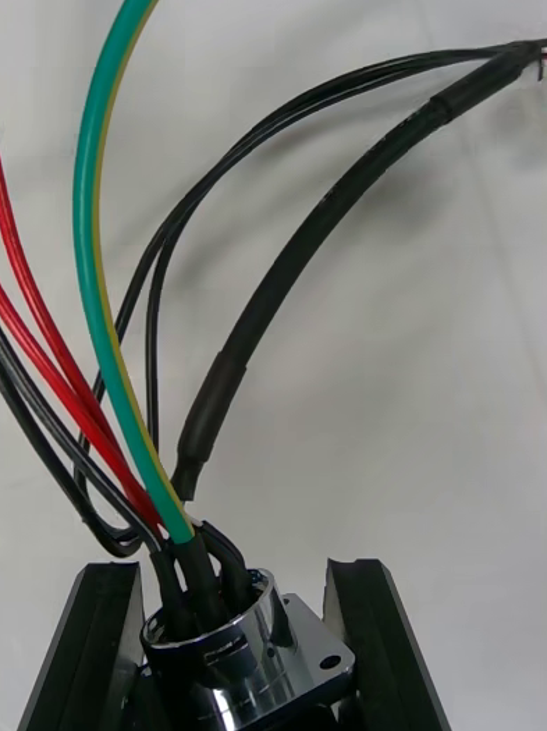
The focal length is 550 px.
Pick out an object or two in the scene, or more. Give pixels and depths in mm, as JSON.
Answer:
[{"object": "socket", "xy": [231, 669], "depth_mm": 83}]

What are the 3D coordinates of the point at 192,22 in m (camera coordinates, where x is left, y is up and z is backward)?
(0.019, 0.080, -0.121)

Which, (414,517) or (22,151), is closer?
(22,151)

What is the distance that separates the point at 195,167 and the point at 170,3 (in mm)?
37

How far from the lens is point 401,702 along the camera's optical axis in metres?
0.074

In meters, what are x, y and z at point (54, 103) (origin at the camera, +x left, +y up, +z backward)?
(0.049, 0.059, -0.117)

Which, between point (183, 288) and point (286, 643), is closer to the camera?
point (286, 643)

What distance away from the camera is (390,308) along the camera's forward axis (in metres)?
0.146

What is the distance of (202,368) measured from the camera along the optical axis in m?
0.138

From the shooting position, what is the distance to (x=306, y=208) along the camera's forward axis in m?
0.136

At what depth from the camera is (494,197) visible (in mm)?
148

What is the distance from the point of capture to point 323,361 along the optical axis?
145mm

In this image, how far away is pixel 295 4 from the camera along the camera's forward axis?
125 mm

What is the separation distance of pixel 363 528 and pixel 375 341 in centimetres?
5.3

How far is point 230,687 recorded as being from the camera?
0.083 m

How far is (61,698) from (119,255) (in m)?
0.090

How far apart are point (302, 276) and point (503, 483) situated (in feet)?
0.286

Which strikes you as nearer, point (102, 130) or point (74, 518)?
point (102, 130)
